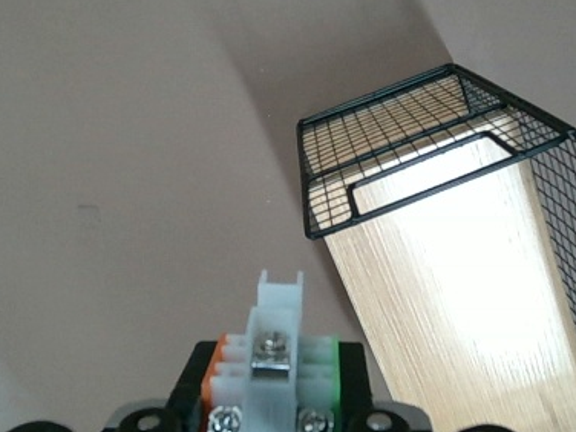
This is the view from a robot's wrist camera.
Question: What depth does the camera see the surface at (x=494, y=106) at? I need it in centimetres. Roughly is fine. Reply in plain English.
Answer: The surface at (x=494, y=106) sits 40 centimetres from the camera.

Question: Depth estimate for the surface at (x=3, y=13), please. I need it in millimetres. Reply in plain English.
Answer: Looking through the camera, the surface at (x=3, y=13) is about 520 millimetres away.

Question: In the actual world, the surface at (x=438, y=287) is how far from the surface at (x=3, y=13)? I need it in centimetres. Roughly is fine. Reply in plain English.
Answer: Measured in 3D, the distance from the surface at (x=438, y=287) to the surface at (x=3, y=13) is 44 centimetres.

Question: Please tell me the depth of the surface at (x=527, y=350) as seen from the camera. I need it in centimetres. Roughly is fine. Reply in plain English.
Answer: The surface at (x=527, y=350) has a depth from the camera of 46 centimetres.

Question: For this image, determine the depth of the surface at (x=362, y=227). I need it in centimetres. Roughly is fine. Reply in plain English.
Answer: Seen from the camera, the surface at (x=362, y=227) lies at a depth of 43 centimetres.

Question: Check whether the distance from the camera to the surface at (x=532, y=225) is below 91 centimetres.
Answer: yes

